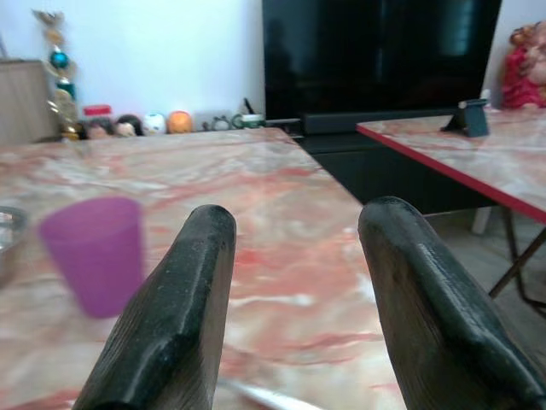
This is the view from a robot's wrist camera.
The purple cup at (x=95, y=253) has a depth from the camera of 10 inches.
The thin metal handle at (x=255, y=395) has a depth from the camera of 8 inches.
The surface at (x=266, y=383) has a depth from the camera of 9 inches.
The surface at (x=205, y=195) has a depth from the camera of 20 inches.
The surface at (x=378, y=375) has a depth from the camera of 9 inches.
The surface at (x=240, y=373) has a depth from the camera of 9 inches.
